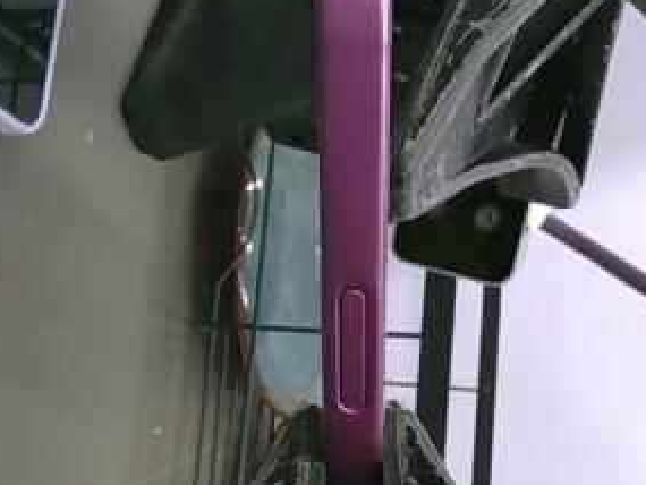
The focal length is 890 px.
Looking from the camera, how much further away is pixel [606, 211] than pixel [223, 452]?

Pixel [606, 211] is farther by 22.8 centimeters.

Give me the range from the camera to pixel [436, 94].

Around 15.3 centimeters.

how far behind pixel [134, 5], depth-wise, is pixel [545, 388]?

Close to 30.2 centimeters.

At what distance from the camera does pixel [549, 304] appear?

It's 76.3 centimeters away.

